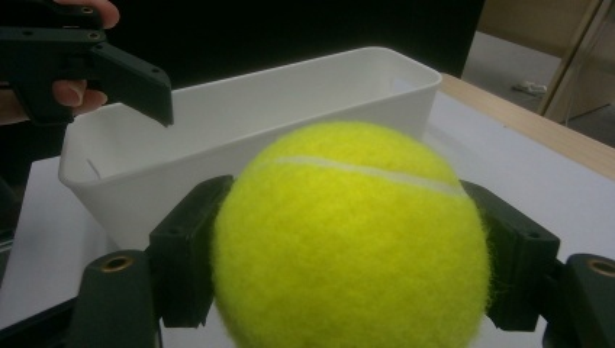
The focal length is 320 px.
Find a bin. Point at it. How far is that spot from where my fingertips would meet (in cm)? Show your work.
Where the fingertips would meet: at (331, 197), depth ≈ 11.2 cm
Bin: at (254, 122), depth ≈ 29.4 cm
Ahead = object depth - fingertip depth = 29.4 - 11.2 = 18.2 cm
Right of the fingertips ≈ -5.7 cm
Down from the fingertips ≈ -5.7 cm
Straight-line distance = sqrt(ahead^2 + right^2 + down^2) = sqrt(18.2^2 + (-5.7)^2 + (-5.7)^2) = 19.9 cm
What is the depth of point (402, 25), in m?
1.342
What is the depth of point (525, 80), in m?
1.957
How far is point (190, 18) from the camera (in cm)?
97.4
